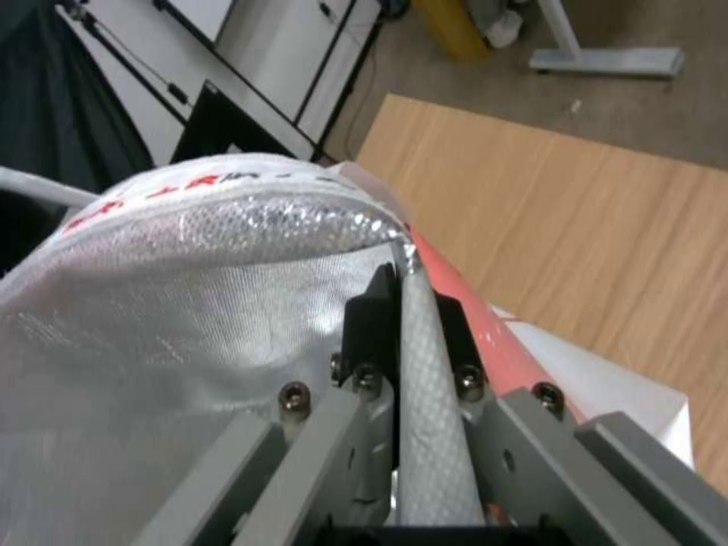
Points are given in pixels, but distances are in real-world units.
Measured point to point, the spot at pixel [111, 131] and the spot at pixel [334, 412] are 112.4 centimeters apart.
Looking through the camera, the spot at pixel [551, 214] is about 31.8 centimeters away.
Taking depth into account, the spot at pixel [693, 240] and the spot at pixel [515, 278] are 12.1 centimeters apart.
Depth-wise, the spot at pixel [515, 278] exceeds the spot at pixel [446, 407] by 23.8 centimeters.
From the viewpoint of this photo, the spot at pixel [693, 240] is 23.4 centimeters away.
